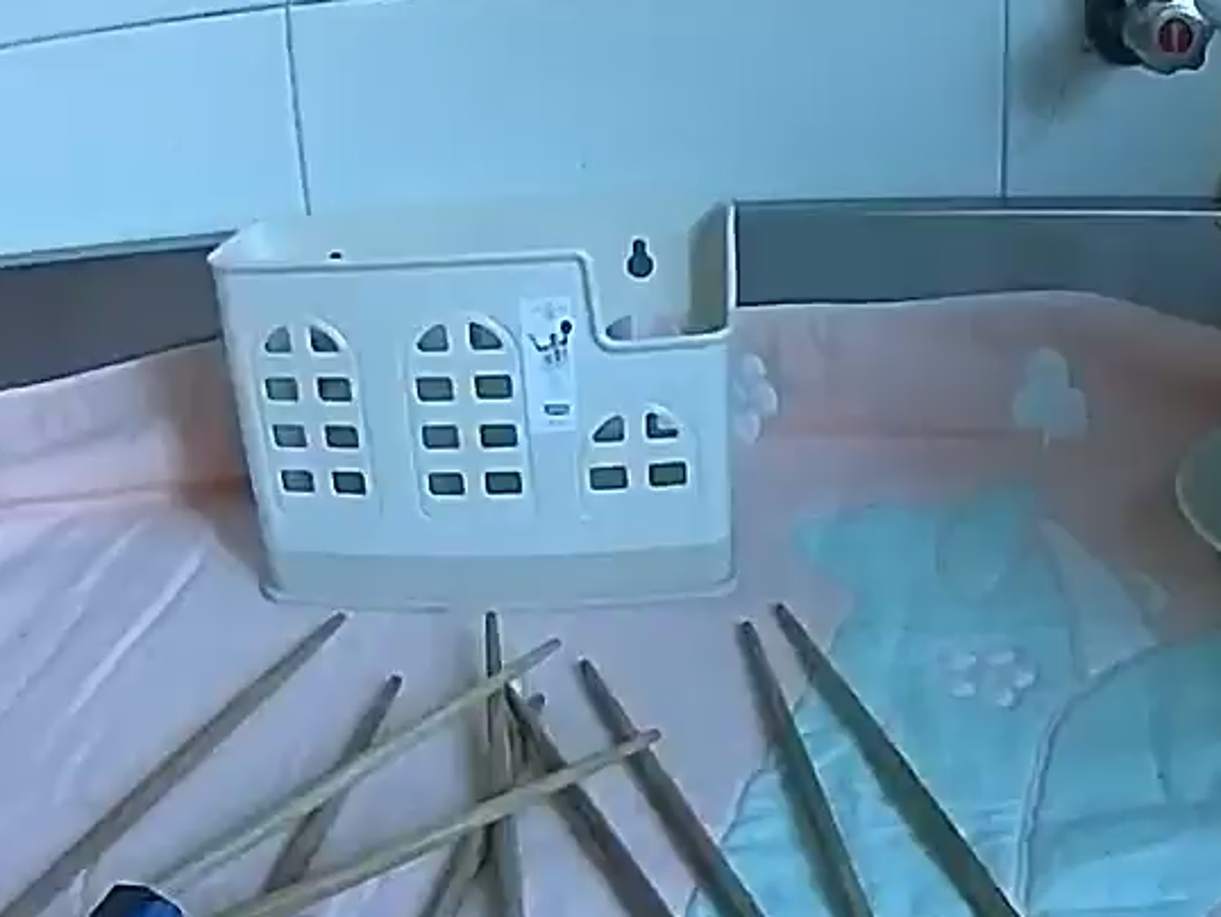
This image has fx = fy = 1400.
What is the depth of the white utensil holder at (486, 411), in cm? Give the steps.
Actual size ~ 18.7 cm
Edge pixels: (242, 419), (729, 397)
Apparent size = sqrt((729 - 242)**2 + (419 - 397)**2) = 487 px
Depth = focal length * actual size / apparent size = 1400 * 18.7 / 487 = 53.8 cm
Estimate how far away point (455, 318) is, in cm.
48.5
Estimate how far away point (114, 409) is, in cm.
61.9
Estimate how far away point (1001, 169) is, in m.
0.637
